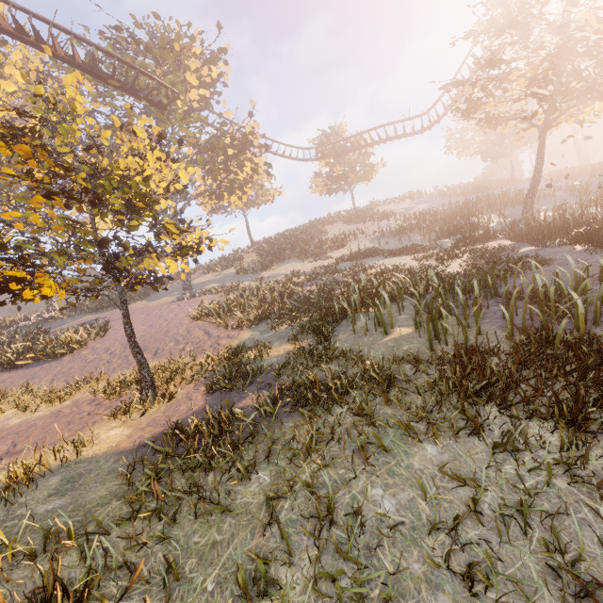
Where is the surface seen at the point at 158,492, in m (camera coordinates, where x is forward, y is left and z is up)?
(3.32, 1.57, -2.10)

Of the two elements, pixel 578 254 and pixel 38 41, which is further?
pixel 38 41

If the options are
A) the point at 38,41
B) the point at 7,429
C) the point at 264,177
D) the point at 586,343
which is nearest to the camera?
the point at 586,343

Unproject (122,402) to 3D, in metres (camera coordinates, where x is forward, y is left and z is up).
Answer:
(7.20, 4.27, -2.42)

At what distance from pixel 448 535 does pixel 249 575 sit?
6.20 ft

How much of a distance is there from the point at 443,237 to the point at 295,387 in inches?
810

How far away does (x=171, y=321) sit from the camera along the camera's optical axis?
1606 cm

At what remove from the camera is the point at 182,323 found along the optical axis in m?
14.9

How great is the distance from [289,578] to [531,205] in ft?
76.9

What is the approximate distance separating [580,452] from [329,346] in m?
4.90

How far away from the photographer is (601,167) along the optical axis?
29.0 metres

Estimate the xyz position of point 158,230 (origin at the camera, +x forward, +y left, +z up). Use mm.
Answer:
(6355, 3009, 1499)

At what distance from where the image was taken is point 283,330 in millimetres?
10555

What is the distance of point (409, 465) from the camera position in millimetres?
3600

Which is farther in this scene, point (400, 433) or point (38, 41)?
point (38, 41)

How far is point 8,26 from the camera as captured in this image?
15945 mm

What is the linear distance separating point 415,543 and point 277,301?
13.0 m

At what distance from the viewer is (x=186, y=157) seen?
22.0m

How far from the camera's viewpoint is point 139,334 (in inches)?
572

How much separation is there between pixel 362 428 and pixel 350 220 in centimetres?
4041

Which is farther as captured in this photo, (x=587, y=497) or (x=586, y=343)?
(x=586, y=343)

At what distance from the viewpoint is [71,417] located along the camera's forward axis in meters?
7.55

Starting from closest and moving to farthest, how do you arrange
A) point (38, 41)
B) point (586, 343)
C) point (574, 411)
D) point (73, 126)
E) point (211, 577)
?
point (211, 577) < point (574, 411) < point (586, 343) < point (73, 126) < point (38, 41)
